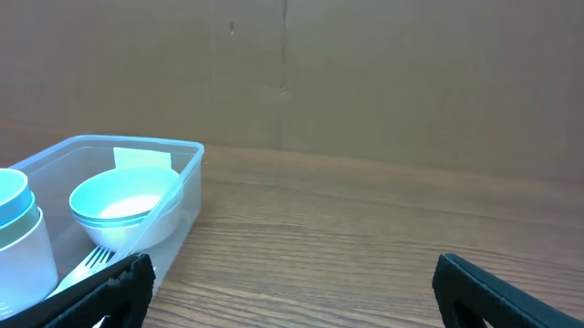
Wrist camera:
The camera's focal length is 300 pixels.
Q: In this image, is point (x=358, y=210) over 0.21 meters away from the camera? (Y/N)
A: Y
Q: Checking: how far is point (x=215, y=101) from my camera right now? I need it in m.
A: Looks like 0.619 meters.
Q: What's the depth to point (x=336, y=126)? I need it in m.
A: It's 0.605 meters away.
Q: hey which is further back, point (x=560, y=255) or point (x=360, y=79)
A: Point (x=360, y=79) is deeper.
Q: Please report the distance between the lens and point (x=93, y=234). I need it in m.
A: Roughly 0.325 meters from the viewpoint.
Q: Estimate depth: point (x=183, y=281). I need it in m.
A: That's 0.318 meters.
